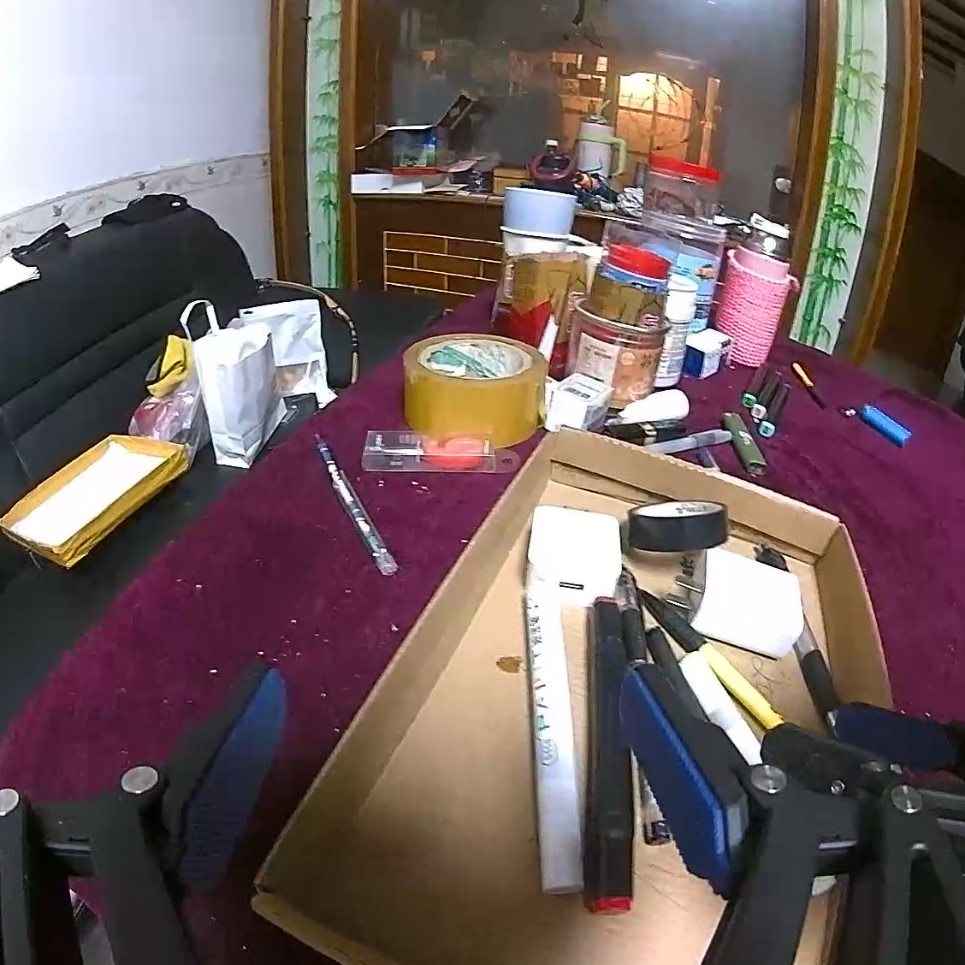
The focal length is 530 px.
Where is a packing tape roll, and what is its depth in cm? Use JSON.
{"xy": [471, 385], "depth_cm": 34.4}
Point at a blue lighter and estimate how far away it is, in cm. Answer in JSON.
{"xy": [886, 423], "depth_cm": 46.1}
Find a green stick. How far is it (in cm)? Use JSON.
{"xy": [745, 445], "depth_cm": 38.5}
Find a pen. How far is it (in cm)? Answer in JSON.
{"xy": [356, 505], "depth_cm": 30.4}
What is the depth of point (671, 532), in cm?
25.7
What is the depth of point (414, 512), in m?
0.313
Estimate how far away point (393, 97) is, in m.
1.187
